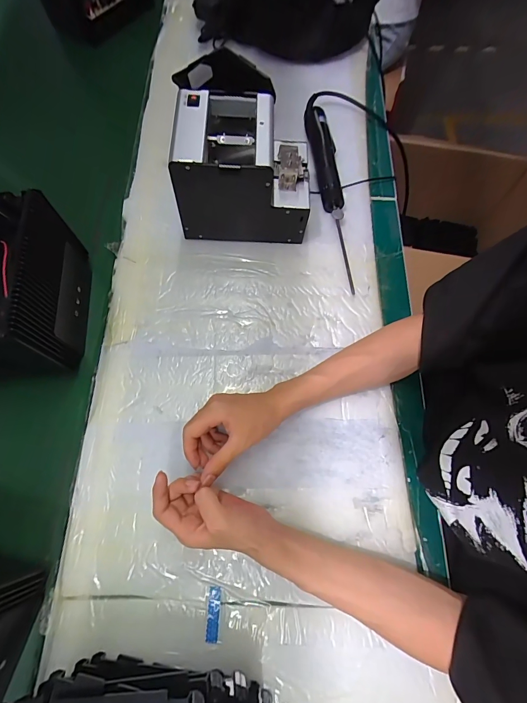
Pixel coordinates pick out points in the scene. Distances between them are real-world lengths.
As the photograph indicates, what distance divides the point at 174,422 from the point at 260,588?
0.689 feet

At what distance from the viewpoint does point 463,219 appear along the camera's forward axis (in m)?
1.301

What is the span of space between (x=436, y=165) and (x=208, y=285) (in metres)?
1.000

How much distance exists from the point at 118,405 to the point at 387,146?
67.3 cm

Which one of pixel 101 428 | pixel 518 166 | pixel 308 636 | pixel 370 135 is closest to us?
pixel 308 636

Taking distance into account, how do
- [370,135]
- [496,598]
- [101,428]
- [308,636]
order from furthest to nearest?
[370,135] > [101,428] > [308,636] > [496,598]

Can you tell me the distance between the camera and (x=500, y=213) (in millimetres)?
1280

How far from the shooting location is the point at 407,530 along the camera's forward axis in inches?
16.07

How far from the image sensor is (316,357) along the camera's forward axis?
1.579 ft

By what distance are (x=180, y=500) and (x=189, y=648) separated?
14.7cm

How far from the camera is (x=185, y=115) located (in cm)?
44.6

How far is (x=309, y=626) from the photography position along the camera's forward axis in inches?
14.62

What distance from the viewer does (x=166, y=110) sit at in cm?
61.3

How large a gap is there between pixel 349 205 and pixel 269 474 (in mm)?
433

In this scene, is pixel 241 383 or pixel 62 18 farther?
pixel 62 18

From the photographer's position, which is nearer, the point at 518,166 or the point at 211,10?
the point at 211,10

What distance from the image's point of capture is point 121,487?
1.349 ft

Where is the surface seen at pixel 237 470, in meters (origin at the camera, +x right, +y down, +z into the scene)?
(-0.032, 0.144, 0.424)

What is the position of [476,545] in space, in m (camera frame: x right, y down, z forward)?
(0.192, 0.175, 0.315)

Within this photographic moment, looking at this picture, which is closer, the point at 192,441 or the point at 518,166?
the point at 192,441

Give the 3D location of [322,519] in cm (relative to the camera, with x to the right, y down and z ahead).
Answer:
(6.9, 19.7, 40.8)

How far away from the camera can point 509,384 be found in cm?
33.0

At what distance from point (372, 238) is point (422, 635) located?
500 millimetres
